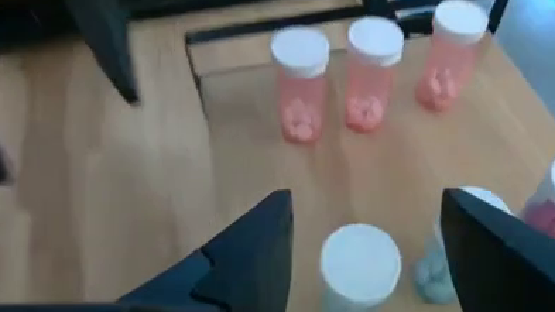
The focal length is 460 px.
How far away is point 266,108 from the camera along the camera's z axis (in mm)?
266

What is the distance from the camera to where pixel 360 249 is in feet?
0.495

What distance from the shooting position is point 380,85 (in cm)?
22.6

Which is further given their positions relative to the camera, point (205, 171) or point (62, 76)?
point (62, 76)

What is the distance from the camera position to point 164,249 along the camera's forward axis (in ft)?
1.247

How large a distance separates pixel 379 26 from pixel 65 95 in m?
0.369

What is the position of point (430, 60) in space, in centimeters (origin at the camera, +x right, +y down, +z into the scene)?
(8.3, -5.2, 23.8)

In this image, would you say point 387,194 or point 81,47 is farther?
point 81,47

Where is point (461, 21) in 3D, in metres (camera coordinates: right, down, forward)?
(0.090, -0.066, 0.212)

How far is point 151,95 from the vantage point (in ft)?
1.552

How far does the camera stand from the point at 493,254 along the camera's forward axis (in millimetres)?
76

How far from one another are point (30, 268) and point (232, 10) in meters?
0.335

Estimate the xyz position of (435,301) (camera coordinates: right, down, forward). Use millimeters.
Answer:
(71, 65, 202)

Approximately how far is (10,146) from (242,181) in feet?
0.996

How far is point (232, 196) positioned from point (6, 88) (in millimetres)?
361

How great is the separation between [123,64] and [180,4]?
0.400 meters

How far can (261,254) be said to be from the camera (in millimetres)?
76

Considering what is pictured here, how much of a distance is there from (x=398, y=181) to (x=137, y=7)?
1.358 ft

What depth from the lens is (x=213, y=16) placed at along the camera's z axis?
1.764 ft

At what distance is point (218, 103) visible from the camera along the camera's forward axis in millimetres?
270

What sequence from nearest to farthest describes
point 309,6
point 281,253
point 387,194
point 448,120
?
point 281,253
point 387,194
point 448,120
point 309,6

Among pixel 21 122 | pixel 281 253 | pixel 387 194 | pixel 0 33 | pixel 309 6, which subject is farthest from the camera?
pixel 309 6

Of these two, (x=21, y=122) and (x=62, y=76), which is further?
(x=62, y=76)
